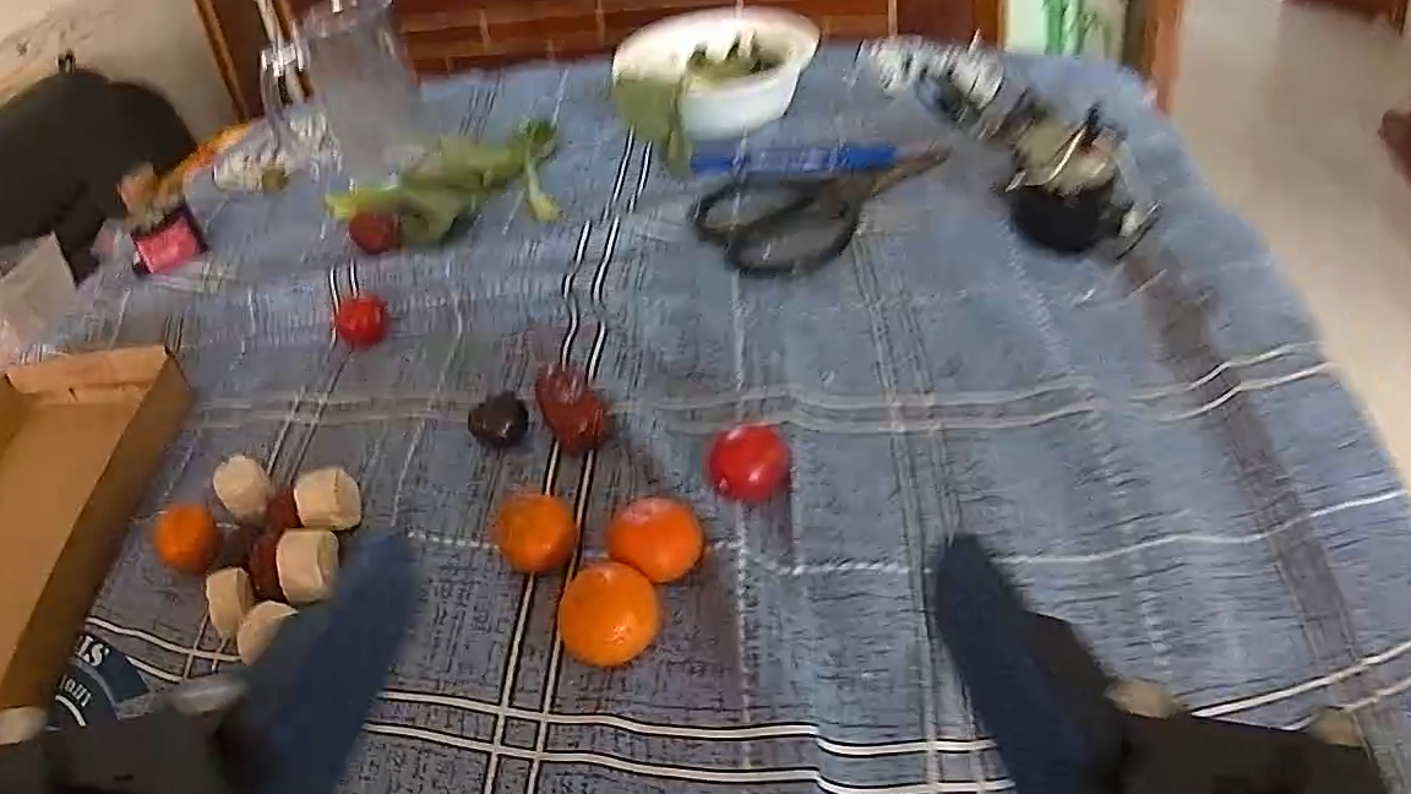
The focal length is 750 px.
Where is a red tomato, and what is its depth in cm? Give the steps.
Position in the image: (746, 465)
Edge pixels: (706, 463), (790, 463)
Size in the image = 790 − 706 = 84 px
Physical size ≈ 3.2 cm
Depth = focal length × physical size / size in the image = 750 × 3.2 / 84 = 28.6 cm
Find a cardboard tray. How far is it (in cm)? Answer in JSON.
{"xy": [45, 509], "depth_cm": 32.1}
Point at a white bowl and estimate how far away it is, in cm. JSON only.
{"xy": [719, 110], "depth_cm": 48.1}
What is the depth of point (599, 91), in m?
0.609
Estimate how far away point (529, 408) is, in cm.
34.0
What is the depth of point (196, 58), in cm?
141.8
